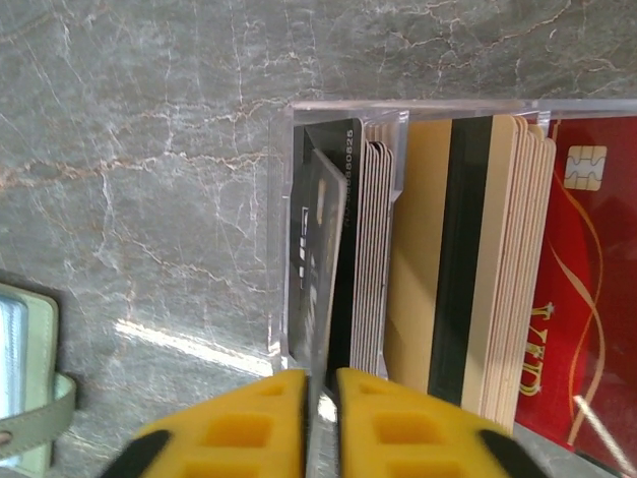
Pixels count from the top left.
What is the distance between point (x=246, y=401) and the red chip card at (x=592, y=301), measured point to point?
A. 4.3 centimeters
B. 8.8 centimeters
C. 3.0 centimeters
D. 6.1 centimeters
B. 8.8 centimeters
farther from camera: point (x=246, y=401) than point (x=451, y=339)?
A. Yes
B. No
B. No
nearer the camera? the red chip card at (x=592, y=301) or point (x=214, y=182)
A. point (x=214, y=182)
B. the red chip card at (x=592, y=301)
B. the red chip card at (x=592, y=301)
How far is point (x=233, y=259) from where the picture was taken?
A. 126.4 centimeters
B. 65.4 centimeters
C. 33.9 centimeters
D. 17.5 centimeters
D. 17.5 centimeters
Out of point (x=378, y=77) and point (x=56, y=426), which one is the farther away?
A. point (x=378, y=77)
B. point (x=56, y=426)
B. point (x=56, y=426)
Please report the distance between the lens and point (x=373, y=202).
A. 20.9 centimeters
B. 10.3 centimeters
B. 10.3 centimeters
